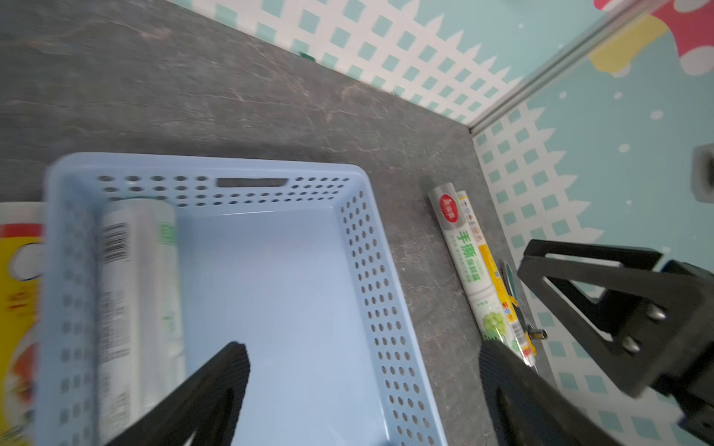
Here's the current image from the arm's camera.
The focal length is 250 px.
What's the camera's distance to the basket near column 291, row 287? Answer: It's 28.7 cm away.
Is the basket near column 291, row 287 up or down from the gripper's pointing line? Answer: It's down.
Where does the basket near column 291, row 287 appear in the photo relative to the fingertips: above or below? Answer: The basket near column 291, row 287 appears above the fingertips in the photo.
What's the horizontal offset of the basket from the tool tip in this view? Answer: 7.8 cm to the left, approximately.
